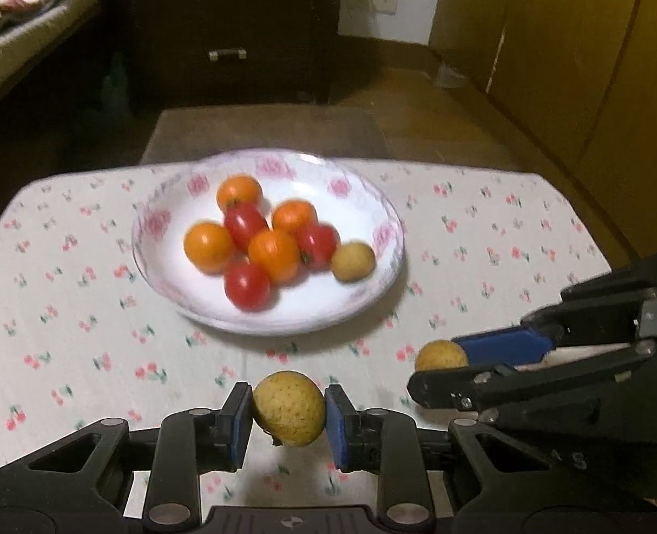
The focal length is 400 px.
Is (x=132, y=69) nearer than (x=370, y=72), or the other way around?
(x=132, y=69)

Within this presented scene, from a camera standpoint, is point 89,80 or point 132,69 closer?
point 89,80

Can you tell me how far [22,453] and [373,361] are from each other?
220 millimetres

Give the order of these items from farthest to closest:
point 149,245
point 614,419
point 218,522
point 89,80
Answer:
point 89,80
point 149,245
point 614,419
point 218,522

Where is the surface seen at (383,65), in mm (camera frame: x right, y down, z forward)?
(216, -752, 1374)

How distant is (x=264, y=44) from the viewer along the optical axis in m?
0.905

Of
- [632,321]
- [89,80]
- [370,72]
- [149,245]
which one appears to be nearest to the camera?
[632,321]

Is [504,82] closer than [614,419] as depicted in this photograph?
No

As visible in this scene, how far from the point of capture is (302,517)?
2.29 inches

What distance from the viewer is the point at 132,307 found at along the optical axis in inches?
9.68

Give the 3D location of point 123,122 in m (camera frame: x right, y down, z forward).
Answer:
(-0.499, -0.372, 0.874)

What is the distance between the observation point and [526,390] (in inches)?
4.60

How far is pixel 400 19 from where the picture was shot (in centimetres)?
125.8

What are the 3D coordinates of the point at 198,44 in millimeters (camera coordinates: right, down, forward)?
(-307, -561, 862)

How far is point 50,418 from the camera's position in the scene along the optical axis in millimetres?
181

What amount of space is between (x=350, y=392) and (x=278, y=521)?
17.5 cm

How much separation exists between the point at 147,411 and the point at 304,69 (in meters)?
0.991

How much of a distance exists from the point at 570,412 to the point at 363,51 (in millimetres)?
1482

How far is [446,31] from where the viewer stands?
1.186 meters

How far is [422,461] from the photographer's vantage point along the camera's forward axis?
0.077m

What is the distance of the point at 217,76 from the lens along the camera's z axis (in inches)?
37.07

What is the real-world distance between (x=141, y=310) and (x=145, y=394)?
0.208ft

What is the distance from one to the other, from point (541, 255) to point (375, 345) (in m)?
0.194
